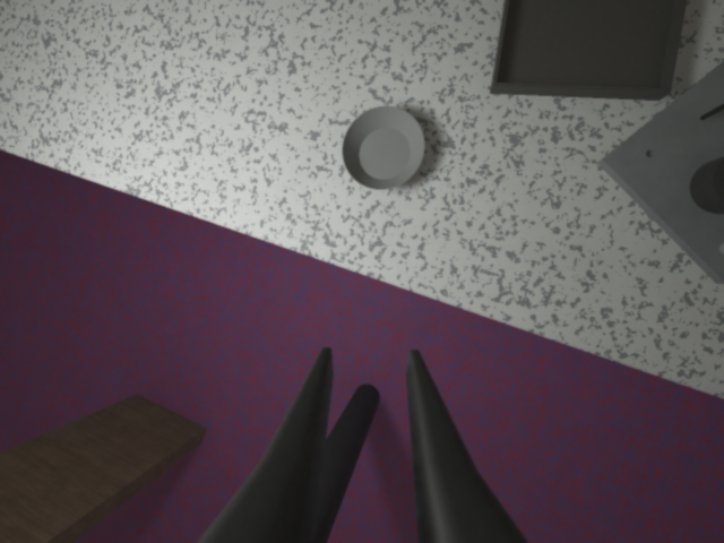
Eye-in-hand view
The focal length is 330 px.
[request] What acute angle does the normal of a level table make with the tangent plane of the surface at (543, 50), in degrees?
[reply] 90°
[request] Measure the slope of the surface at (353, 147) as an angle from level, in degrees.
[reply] 48°
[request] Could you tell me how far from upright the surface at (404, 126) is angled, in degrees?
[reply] 42°
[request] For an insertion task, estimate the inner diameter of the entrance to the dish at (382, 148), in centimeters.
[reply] 8.9 cm
